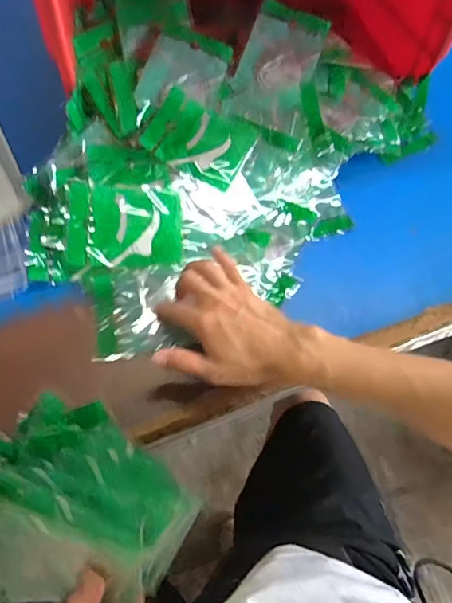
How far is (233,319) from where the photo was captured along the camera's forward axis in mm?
428

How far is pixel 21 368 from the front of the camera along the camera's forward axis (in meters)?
0.465

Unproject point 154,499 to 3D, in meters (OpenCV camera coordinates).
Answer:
(-0.059, 0.162, 0.368)

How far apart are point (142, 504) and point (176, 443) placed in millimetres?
781

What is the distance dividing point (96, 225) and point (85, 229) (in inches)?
0.53

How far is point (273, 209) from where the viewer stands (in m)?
0.586

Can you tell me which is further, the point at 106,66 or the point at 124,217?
the point at 106,66

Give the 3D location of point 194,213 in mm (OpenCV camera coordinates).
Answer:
(-38, -108, 558)

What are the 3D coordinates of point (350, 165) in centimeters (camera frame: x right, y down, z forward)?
(17.0, -18.6, 62.3)

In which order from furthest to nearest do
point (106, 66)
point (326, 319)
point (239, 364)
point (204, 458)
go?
point (204, 458)
point (106, 66)
point (326, 319)
point (239, 364)

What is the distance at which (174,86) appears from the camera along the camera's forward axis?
0.601 metres

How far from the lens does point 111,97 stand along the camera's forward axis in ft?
1.953

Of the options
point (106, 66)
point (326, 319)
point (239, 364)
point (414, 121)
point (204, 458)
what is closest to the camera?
point (239, 364)

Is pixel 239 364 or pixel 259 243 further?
pixel 259 243

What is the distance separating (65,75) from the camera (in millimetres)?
557

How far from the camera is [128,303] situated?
0.500 metres

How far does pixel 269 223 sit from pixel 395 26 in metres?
0.458

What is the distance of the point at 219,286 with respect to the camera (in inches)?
17.92

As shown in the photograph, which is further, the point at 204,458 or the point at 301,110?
the point at 204,458

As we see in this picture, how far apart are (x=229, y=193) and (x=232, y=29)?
0.293 m

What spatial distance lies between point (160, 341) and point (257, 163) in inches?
10.98

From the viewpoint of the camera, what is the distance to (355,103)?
0.644m

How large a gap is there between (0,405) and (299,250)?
1.221ft
